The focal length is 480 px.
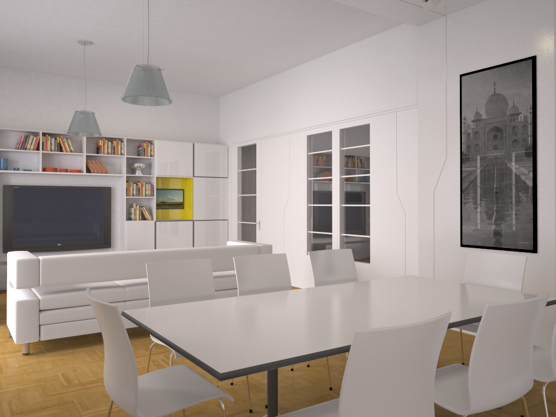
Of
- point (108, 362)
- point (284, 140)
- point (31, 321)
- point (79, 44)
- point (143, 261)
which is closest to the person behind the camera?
point (108, 362)

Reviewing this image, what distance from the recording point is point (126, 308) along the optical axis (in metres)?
4.62

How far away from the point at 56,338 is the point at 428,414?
357 centimetres

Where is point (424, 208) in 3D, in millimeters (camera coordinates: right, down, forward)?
(1632, 109, 5350)

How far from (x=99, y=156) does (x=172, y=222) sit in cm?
173

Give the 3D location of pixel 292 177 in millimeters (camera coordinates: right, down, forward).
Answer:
(240, -339, 7723)

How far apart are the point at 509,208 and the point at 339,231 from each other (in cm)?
264

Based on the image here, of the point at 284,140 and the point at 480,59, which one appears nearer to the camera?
the point at 480,59

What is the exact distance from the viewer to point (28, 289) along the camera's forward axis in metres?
4.61

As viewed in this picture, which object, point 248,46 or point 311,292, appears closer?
point 311,292

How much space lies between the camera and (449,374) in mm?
2378

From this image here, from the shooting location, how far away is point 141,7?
5.34 metres

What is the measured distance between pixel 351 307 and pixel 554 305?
2440 mm

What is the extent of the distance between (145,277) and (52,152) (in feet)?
13.6

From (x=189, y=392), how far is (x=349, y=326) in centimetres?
81

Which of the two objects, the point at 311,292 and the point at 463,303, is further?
the point at 311,292

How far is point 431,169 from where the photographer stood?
5275 millimetres

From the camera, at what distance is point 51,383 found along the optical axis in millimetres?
3540

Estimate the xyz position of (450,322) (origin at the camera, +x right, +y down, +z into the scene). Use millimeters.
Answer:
(874, 628, 2441)

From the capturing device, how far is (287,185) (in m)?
7.85

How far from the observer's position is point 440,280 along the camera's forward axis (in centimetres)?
374

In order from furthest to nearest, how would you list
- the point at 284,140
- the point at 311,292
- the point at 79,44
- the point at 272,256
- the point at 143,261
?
1. the point at 284,140
2. the point at 79,44
3. the point at 143,261
4. the point at 272,256
5. the point at 311,292

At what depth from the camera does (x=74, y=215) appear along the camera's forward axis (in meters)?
8.14
